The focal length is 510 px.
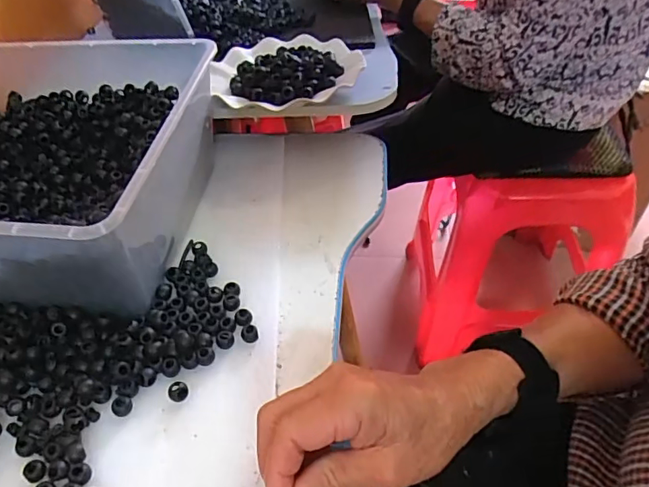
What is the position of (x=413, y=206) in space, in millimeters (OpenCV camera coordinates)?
(224, -93, 1328)

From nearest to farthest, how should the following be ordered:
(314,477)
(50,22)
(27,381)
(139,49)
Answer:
(314,477) < (27,381) < (139,49) < (50,22)

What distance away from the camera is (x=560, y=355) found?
1.132 feet

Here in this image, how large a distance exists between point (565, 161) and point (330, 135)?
415 millimetres

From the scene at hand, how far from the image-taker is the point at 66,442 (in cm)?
36.6

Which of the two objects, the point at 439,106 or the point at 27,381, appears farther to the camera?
the point at 439,106

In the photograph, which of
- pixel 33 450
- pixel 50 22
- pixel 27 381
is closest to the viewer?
pixel 33 450

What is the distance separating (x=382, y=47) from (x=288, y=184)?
0.25 metres

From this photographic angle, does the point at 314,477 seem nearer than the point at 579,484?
Yes

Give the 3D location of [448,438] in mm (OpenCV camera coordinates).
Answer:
(68, 108, 286)

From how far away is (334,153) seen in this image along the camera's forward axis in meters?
0.64

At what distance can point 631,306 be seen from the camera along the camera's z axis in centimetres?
35.6

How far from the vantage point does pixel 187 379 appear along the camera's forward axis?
1.345 feet

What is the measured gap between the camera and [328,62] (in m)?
0.60

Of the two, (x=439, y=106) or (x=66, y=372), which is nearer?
(x=66, y=372)

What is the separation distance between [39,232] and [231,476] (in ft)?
0.72

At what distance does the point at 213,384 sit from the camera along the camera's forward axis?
1.340 feet

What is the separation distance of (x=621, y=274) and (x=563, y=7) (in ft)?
1.26

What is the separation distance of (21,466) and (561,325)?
40.2cm

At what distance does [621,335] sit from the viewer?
0.35 meters

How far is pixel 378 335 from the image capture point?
1.40 m

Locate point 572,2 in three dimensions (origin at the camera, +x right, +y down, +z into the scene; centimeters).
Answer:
(28.0, -27.4, 61.2)

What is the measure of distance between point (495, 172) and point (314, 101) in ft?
1.30
